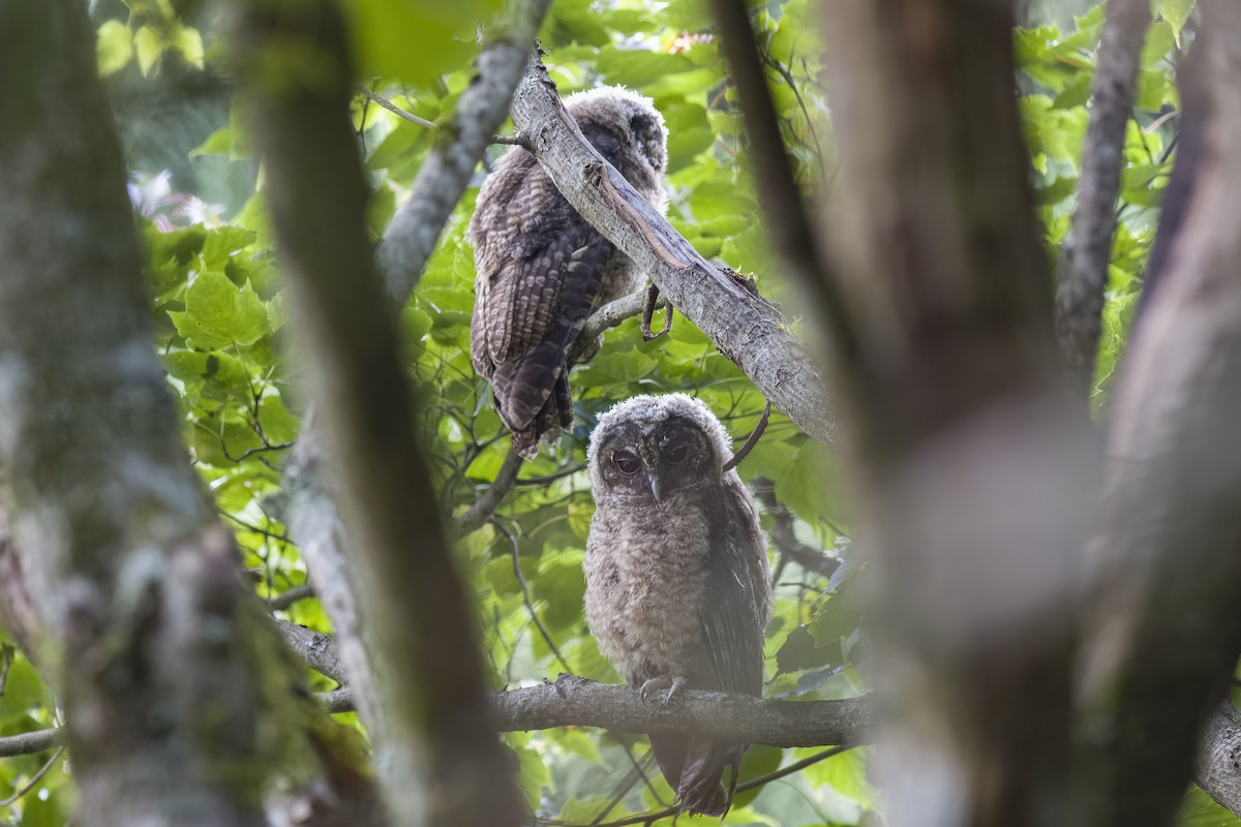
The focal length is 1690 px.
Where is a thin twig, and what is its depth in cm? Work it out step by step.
Position in the image: (429, 123)
Opposite edges: (358, 87), (523, 145)
Apparent size = √((523 - 358)² + (145 - 87)²) = 175 px
Actual size ≈ 12.9 cm
Distance = focal length · actual size / apparent size = 1690 · 12.9 / 175 = 124.6 cm
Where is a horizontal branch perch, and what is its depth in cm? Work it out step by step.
Position in the image: (684, 712)
Opposite edges: (497, 701), (867, 723)
Apparent size = √((867 - 497)² + (723 - 701)²) = 371 px
Actual size ≈ 31.9 cm
Distance = focal length · actual size / apparent size = 1690 · 31.9 / 371 = 145.3 cm
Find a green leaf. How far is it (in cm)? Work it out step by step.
Position in the image: (219, 314)
Opposite edges: (170, 312), (266, 317)
Apparent size = √((266 - 170)² + (317 - 312)²) = 96 px
Actual size ≈ 8.4 cm
Distance = focal length · actual size / apparent size = 1690 · 8.4 / 96 = 147.9 cm
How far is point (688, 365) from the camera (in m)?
1.68
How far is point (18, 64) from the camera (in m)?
0.84
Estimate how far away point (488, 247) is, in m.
2.13
